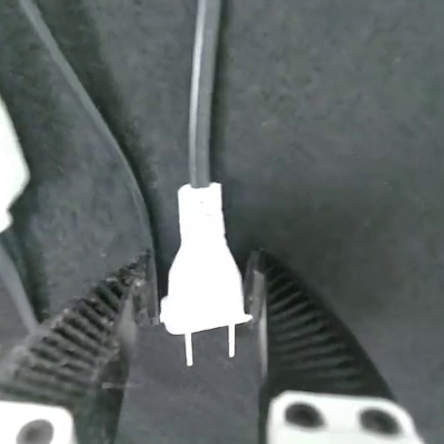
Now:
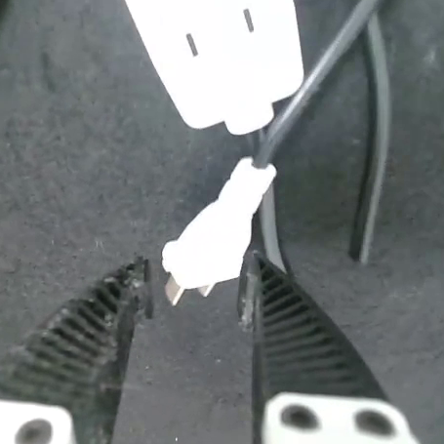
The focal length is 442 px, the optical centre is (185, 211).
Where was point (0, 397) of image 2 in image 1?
on the gripper
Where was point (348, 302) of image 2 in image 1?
[134, 409]
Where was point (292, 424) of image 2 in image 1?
on the gripper
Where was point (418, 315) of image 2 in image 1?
[204, 428]
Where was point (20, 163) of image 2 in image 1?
out of view
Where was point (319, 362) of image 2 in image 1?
on the gripper
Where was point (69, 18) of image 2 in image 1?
out of view
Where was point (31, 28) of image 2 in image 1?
out of view
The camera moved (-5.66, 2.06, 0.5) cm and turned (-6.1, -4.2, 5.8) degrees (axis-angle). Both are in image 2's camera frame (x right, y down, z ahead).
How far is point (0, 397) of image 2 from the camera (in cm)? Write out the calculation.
Match in image 1: it moves with the camera, so can't triangulate
Estimated depth ~ 8.1 cm
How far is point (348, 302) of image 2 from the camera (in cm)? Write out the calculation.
Match in image 1: (134, 409)
Lens distortion: small
With the camera's turn undone = (134, 409) rotated by (6.1, 4.2, -5.8) degrees = (185, 357)
Parallax in x = 185 - 348 = -163 px
Pixels from centre = 185 - 185 = 0 px
Depth = (focal length * move right - pixels from centre * move ahead) / parallax = (442 * (-5.66) - 0 * 0.5) / (-163) = (-2501.72 - 0) / (-163) = -2501.72 / (-163) = 15.3 cm
